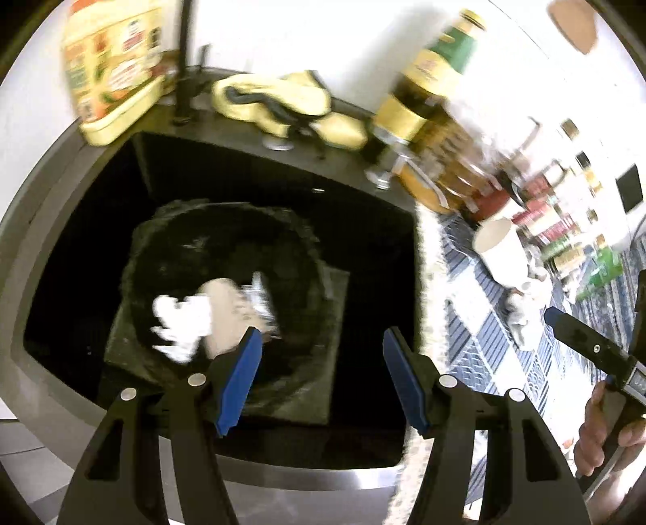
Query: Say how far the black trash bag at (226, 242) is from pixel (317, 266). Answer in cm. Format: JSON
Result: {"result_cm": 12.5}
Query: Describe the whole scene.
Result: A dark sink holds a black plastic bag with some crumpled white and beige pieces in it, and a two-fingered gripper reaches in from the bottom. A yellow container and yellow cloths or gloves sit behind the sink, while bottles and other items crowd the counter to the right on a blue and white patterned cloth. A person's hand holds a dark device at the right edge.
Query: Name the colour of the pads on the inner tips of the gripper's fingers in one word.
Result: Blue
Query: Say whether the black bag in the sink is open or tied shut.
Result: Open
Query: From where this photo was taken, how far away is pixel (303, 479)? Answer in cm. Format: JSON
Result: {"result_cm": 14.8}
